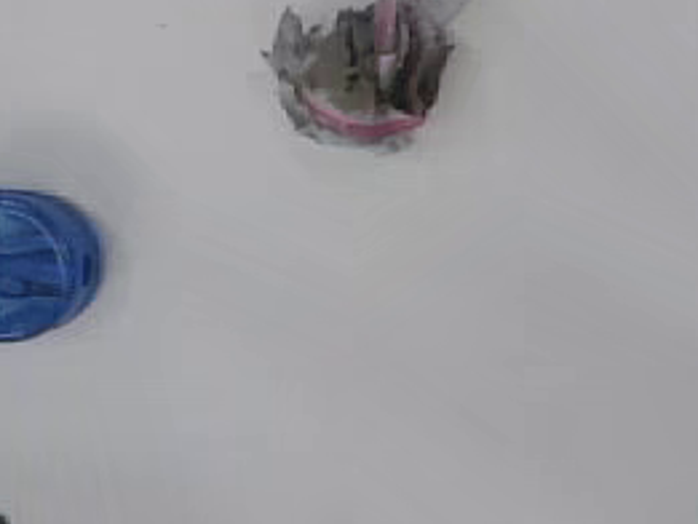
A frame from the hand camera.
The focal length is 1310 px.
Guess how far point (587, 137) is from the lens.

30.6 cm

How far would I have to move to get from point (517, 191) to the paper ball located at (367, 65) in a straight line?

5.1 cm

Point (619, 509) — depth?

31.5 cm

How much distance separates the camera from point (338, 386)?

32.2 cm

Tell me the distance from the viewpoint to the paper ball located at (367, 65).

28.5 cm

